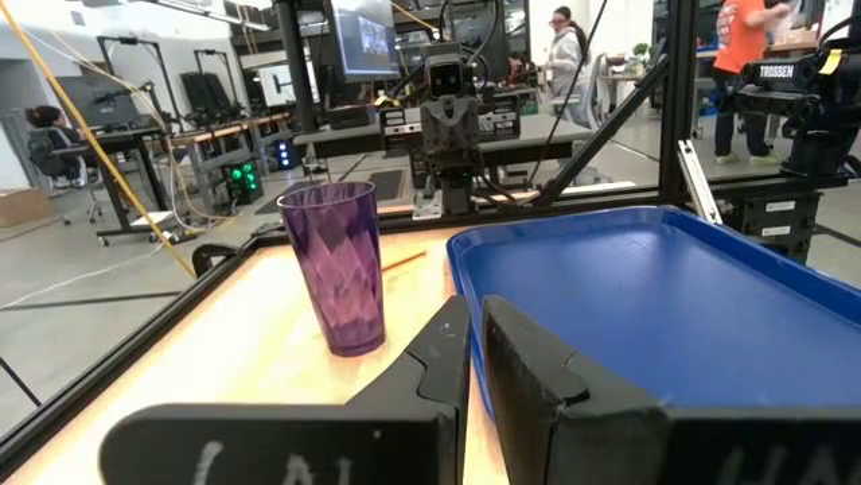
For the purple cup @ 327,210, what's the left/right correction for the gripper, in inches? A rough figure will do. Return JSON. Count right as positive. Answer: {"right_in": -4}
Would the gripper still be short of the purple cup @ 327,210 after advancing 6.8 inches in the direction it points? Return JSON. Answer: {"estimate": true}
